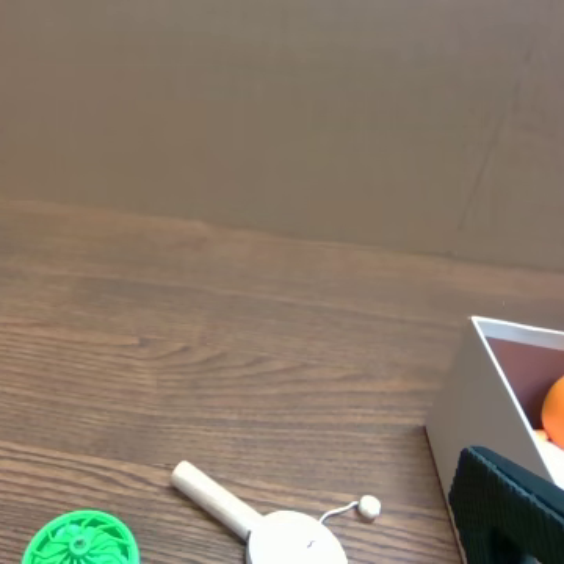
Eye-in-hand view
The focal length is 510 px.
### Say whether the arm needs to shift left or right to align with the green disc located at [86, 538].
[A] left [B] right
[A]

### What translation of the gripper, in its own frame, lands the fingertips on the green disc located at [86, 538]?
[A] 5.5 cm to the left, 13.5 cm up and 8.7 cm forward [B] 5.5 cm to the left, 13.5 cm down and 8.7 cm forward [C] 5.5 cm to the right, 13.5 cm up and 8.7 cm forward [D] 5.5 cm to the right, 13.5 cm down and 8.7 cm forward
[B]

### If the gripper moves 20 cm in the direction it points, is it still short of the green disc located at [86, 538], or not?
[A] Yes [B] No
[B]

